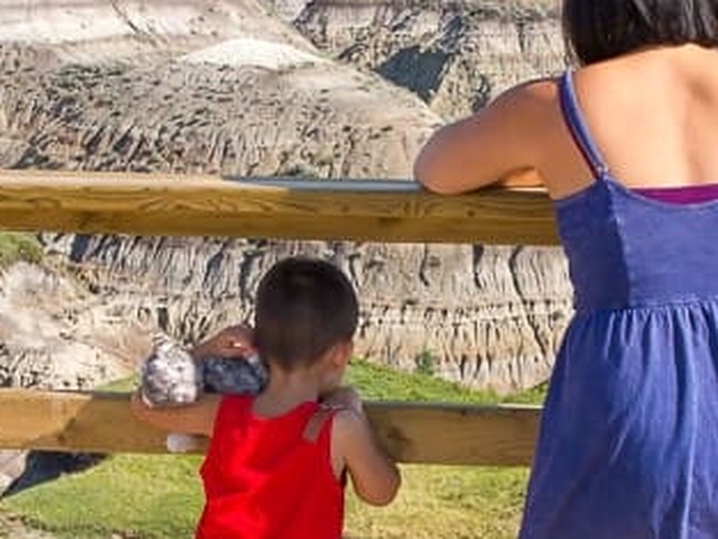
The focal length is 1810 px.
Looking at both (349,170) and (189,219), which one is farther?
(349,170)

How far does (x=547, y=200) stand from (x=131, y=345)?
53421 millimetres

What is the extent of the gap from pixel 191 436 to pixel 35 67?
78.7 metres

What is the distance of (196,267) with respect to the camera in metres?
57.4

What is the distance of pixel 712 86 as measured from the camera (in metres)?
2.43

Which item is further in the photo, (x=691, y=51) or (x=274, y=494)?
(x=274, y=494)

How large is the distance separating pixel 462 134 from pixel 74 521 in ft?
97.4

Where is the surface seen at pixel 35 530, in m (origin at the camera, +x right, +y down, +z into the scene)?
(-5.53, 4.49, 31.24)

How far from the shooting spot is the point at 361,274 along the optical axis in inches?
2228

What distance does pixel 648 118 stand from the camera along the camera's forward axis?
8.01 ft

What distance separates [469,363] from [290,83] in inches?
751

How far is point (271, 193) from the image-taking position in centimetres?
291

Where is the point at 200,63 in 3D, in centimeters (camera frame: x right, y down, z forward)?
(-666, -872, 7819)

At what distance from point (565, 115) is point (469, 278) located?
54341 mm

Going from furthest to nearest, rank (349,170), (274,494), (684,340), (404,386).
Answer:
(349,170) → (404,386) → (274,494) → (684,340)

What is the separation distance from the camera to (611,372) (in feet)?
8.05

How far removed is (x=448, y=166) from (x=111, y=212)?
2.11ft

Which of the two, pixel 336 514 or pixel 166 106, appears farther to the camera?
pixel 166 106

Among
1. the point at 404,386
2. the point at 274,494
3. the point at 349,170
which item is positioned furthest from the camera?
the point at 349,170

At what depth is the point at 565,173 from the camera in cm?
250

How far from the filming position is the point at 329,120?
65.4 m

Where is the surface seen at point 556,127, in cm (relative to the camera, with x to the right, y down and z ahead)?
(27, -20, 249)

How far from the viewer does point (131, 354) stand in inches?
2171
